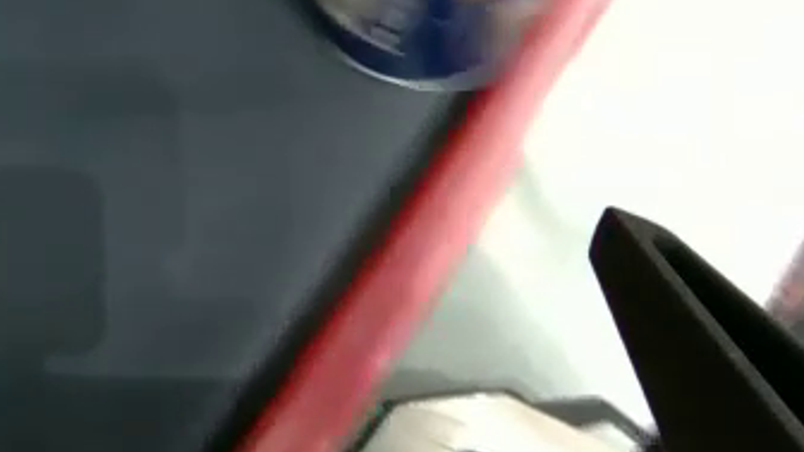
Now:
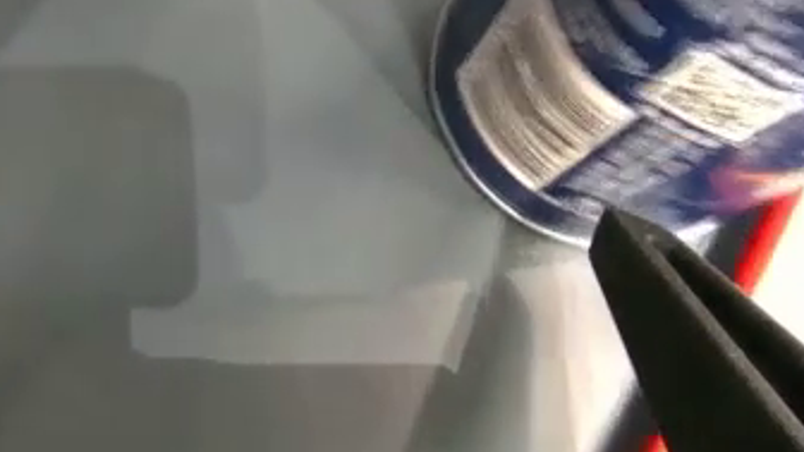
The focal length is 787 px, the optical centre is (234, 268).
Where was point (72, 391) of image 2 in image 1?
[58, 76]
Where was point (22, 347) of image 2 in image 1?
[24, 47]
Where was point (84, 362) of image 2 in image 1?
[68, 59]
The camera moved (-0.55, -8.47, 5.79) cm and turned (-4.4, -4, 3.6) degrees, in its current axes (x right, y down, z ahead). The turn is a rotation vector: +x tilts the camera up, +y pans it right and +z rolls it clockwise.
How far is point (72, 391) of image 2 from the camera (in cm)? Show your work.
Match in image 1: (58, 76)
Lens distortion: small
Without the rotation = (58, 76) rotated by (4.4, 4, -3.6) degrees = (98, 24)
Shift in y = 24 − 391 = -367 px
Pixels from centre = 24 − 268 = -244 px
Depth = (focal length × move down − pixels from centre × move ahead) ÷ shift = (787 × (-8.47) − (-244) × 5.79) ÷ (-367) = (-6665.89 − (-1412.76)) ÷ (-367) = -5253.13 ÷ (-367) = 14.3 cm
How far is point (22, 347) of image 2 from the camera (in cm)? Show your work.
Match in image 1: (24, 47)
Lens distortion: small
Without the rotation = (24, 47) rotated by (4.4, 4, -3.6) degrees = (62, -3)
Shift in y = -3 − 347 = -350 px
Pixels from centre = -3 − 268 = -271 px
Depth = (focal length × move down − pixels from centre × move ahead) ÷ shift = (787 × (-8.47) − (-271) × 5.79) ÷ (-350) = (-6665.89 − (-1569.09)) ÷ (-350) = -5096.8 ÷ (-350) = 14.6 cm
